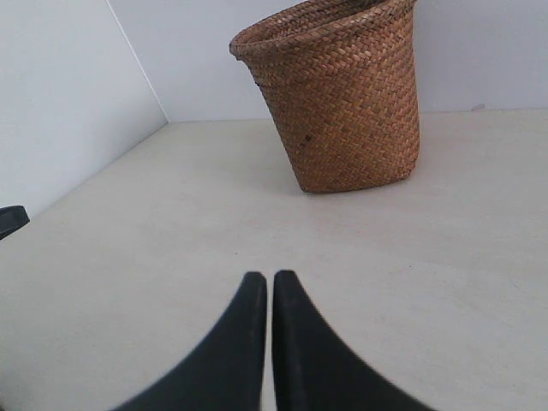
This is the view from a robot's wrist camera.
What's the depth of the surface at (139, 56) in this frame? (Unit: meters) 1.126 m
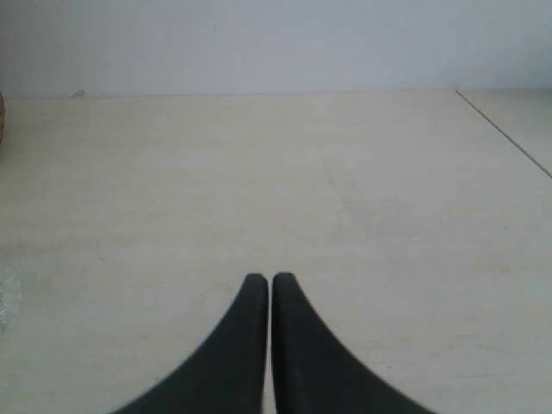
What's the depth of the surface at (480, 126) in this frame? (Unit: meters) 0.584 m
